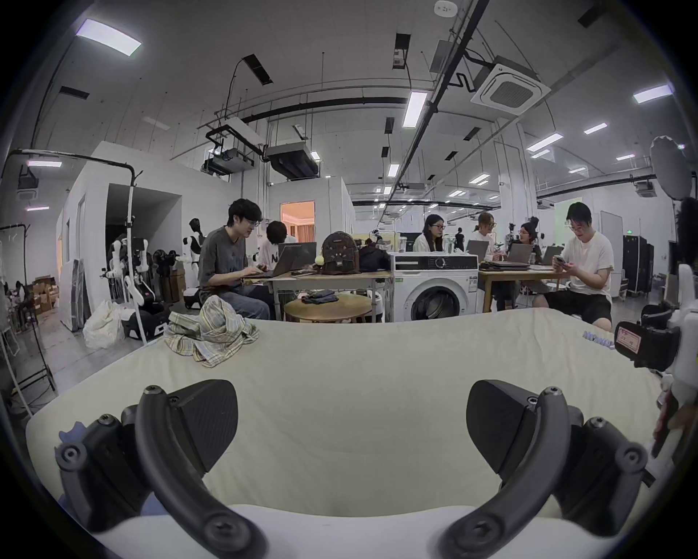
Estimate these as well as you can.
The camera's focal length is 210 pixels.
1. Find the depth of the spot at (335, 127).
Estimated at 5.32 metres.
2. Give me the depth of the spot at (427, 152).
About 6.51 metres from the camera.
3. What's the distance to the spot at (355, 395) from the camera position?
It's about 0.41 metres away.
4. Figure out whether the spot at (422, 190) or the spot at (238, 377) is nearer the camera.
The spot at (238, 377), by the look of it.
